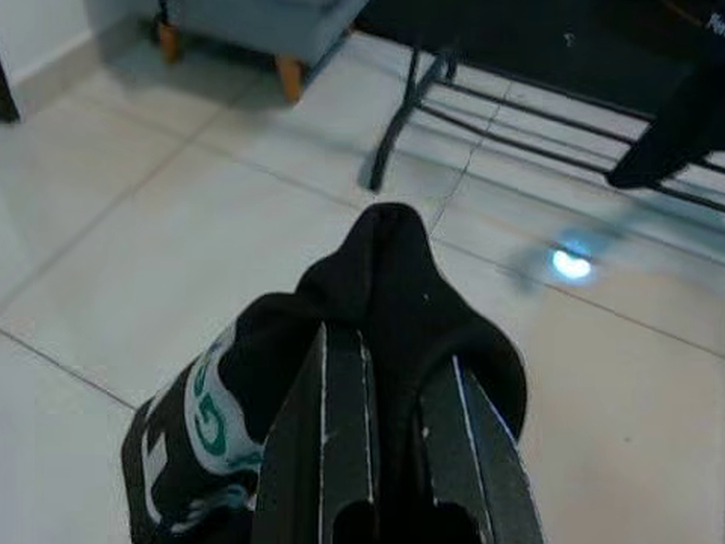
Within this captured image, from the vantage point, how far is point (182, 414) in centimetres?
13.8

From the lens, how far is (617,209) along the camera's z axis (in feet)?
4.017

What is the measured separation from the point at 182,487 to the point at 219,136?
3.806ft

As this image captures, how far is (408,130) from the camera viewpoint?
4.277 feet

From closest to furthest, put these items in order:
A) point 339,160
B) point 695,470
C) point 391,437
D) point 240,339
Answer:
point 391,437 → point 240,339 → point 695,470 → point 339,160

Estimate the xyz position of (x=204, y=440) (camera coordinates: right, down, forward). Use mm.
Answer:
(-34, 36, 133)

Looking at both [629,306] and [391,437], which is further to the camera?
[629,306]

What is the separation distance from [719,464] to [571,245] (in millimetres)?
419

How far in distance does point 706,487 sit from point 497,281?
0.421m

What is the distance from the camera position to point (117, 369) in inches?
35.33

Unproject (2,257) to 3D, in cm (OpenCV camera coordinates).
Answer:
(-60.2, -2.4, 98.7)

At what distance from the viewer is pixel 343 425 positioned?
7.4 cm

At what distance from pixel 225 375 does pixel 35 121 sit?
50.74 inches

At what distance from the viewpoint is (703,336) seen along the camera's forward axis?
1.056 metres

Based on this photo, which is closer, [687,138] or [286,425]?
[286,425]

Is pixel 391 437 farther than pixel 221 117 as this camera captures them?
No

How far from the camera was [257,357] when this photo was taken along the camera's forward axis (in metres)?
0.115

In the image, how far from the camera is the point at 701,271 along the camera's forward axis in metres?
1.146

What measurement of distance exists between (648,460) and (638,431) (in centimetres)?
4.2

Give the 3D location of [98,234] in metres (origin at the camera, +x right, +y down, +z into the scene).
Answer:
(-0.459, -0.065, 1.038)

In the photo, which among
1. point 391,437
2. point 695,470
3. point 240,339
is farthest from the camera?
point 695,470

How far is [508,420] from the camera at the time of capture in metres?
0.099

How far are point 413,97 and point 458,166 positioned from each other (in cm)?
17.2
